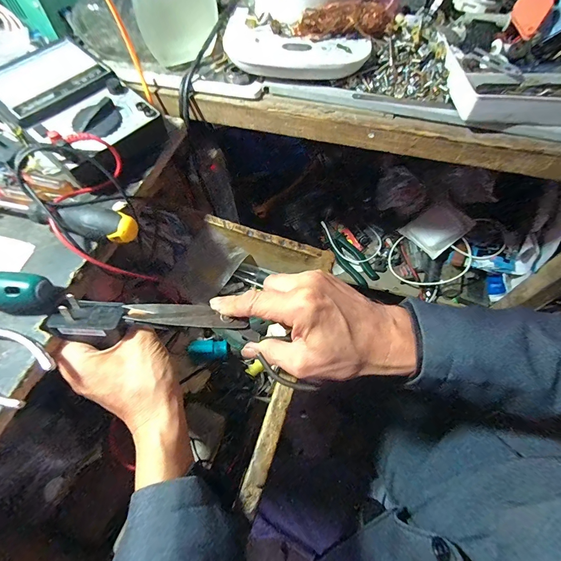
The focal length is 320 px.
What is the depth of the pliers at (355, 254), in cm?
72.7
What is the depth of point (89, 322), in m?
0.258
